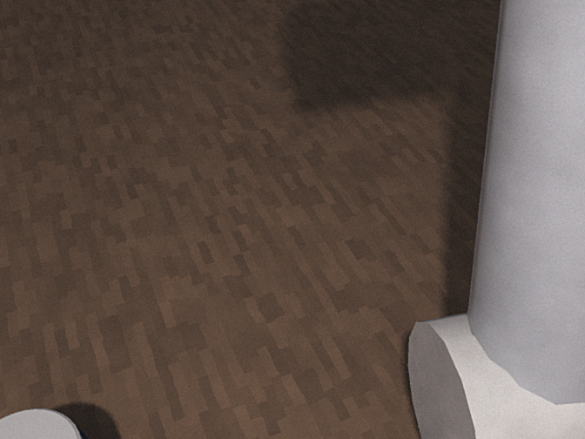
Relative to the camera, the spot at (14,165) is deeper than the spot at (527,218) by 57 centimeters.
The distance from the camera to the spot at (51,428) comes out to 43 centimeters.
The straight-line distance between the spot at (14,165) and the spot at (45,403) is 36 centimeters.
Looking through the camera, the spot at (196,166) is about 82 centimeters away.
The Euclidean distance from the spot at (51,428) to the spot at (65,418) measures 1 centimeter.
The distance between the lens and the spot at (565,160) is 24 centimeters.
The spot at (65,418) sits 44 centimeters from the camera.
